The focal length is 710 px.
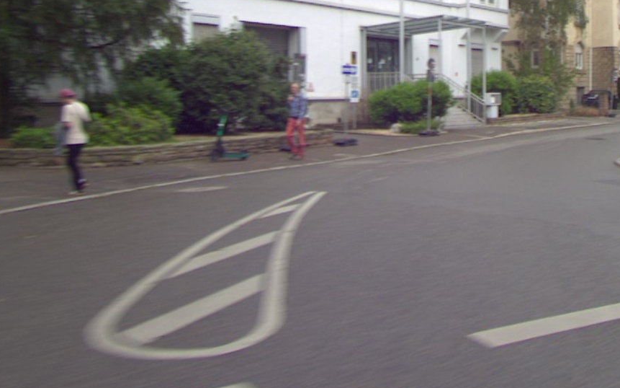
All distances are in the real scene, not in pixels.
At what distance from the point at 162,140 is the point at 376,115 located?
12606 mm

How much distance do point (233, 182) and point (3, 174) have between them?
4960mm

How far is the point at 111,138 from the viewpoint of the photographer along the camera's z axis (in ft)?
56.4

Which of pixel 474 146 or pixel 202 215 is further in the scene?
pixel 474 146

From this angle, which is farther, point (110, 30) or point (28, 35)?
point (110, 30)

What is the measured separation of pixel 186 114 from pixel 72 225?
14.2m

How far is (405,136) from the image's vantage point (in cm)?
2562

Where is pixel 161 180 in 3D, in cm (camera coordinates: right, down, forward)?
(-280, -27, 1407)

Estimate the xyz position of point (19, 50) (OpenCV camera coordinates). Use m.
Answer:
(-7.31, -3.51, 18.52)

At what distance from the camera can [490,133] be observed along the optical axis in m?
26.6

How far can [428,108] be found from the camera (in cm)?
2868

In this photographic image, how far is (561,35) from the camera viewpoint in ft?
162

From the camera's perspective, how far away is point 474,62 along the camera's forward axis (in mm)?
40395

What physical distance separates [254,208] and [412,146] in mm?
13784

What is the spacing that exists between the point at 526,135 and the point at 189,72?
11859 mm

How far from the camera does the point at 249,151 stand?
64.7 feet

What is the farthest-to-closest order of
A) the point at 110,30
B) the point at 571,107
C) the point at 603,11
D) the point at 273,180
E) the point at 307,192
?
the point at 603,11
the point at 571,107
the point at 110,30
the point at 273,180
the point at 307,192

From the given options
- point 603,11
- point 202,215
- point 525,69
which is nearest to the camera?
point 202,215

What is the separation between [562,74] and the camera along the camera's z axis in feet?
144

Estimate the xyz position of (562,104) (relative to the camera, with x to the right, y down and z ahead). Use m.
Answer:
(16.23, -5.43, 44.51)

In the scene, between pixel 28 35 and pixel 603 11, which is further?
pixel 603 11

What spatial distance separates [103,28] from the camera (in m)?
18.3

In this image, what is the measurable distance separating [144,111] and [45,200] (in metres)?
8.73
